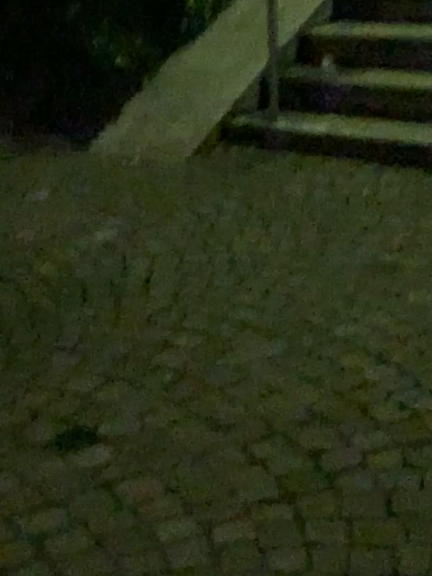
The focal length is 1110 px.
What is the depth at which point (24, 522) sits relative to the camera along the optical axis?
228 centimetres

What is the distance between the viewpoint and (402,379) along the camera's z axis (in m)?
2.77

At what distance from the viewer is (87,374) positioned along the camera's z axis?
292cm

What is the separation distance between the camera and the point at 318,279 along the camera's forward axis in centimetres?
340

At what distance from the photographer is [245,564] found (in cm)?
207

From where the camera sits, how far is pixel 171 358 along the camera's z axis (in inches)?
117

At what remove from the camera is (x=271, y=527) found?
2.19 metres

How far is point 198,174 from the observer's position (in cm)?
476
